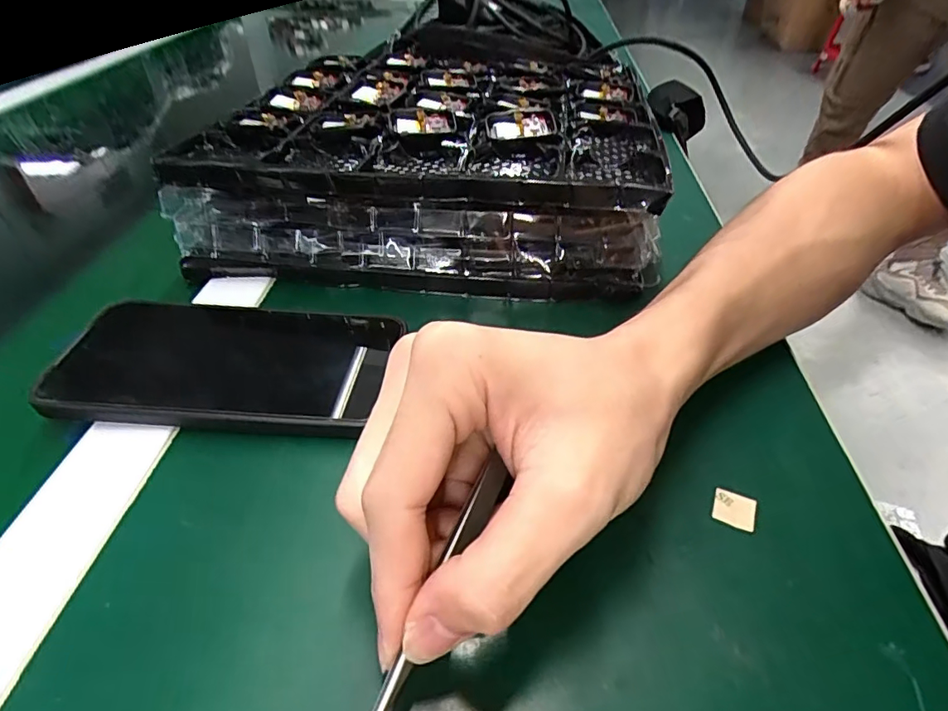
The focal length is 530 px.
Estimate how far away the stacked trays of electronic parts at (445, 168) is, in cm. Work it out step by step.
Edges: (155, 158), (671, 184)
Physical span parallel to the image plane ≈ 38.5 cm
Span in the image = √((671 − 155)² + (184 − 158)²) = 517 px
Distance from the camera = focal length × physical span ÷ span in the image = 530 × 38.5 ÷ 517 = 39.5 cm
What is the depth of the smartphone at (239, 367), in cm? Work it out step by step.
Edges: (50, 365), (381, 387)
Physical span parallel to the image plane ≈ 16.5 cm
Span in the image = √((381 − 50)² + (387 − 365)²) = 332 px
Distance from the camera = focal length × physical span ÷ span in the image = 530 × 16.5 ÷ 332 = 26.3 cm
